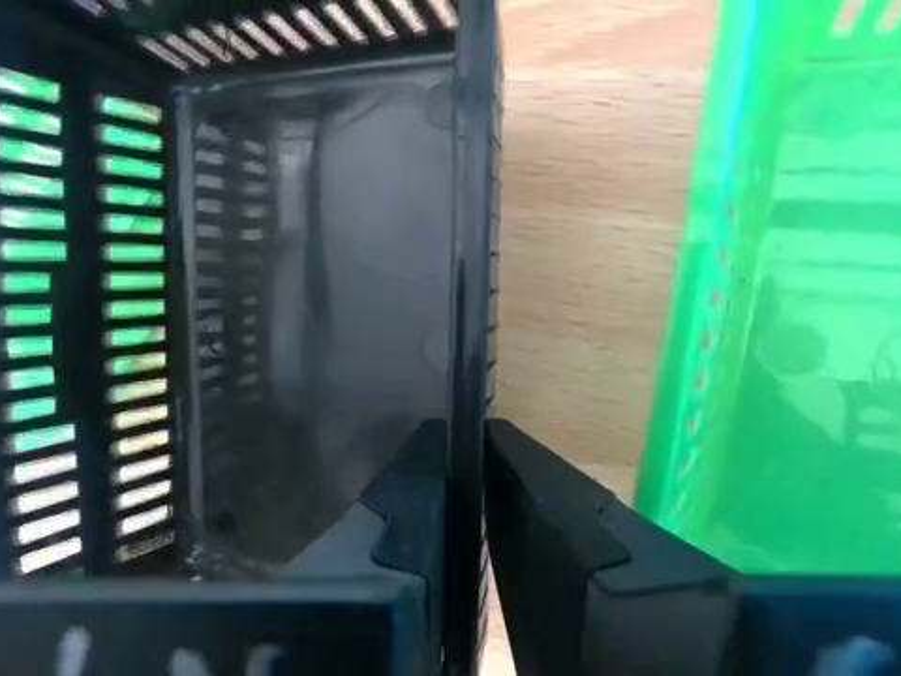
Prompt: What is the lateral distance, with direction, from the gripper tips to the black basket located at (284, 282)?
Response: left 0.043 metres

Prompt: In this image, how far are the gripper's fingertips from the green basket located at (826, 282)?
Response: 0.084 metres

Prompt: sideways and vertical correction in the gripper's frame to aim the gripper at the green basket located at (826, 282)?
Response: right 0.076 metres, up 0.022 metres

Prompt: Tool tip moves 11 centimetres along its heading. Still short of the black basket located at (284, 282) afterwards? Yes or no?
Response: no

